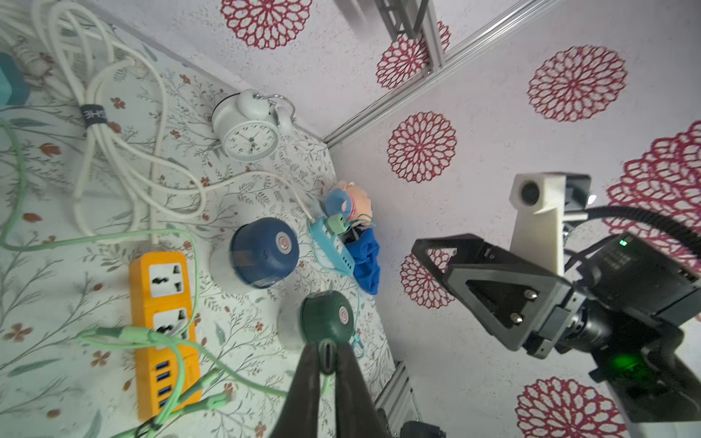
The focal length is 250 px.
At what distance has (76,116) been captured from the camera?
0.927ft

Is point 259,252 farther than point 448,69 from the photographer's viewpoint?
No

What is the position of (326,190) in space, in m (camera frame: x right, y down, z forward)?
(-0.021, -0.072, 0.715)

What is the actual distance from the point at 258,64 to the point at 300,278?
45.1 centimetres

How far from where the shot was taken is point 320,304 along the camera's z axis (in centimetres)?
38.1

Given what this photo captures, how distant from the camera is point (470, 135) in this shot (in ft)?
2.317

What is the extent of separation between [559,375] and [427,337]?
0.295m

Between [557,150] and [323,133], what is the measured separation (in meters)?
0.657

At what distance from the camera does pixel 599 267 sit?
0.204 m

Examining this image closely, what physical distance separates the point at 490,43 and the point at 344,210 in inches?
23.94

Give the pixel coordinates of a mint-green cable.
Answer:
(133,336)

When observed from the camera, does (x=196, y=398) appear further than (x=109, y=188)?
No

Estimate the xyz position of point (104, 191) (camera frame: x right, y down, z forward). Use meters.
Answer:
(-0.261, -0.028, 0.280)

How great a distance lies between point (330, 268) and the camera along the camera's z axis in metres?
0.594

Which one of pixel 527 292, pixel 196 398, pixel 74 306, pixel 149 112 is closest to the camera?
pixel 527 292

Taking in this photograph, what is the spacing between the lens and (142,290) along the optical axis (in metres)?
0.253

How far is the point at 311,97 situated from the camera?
2.283 feet

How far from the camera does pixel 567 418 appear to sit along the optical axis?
1.859ft
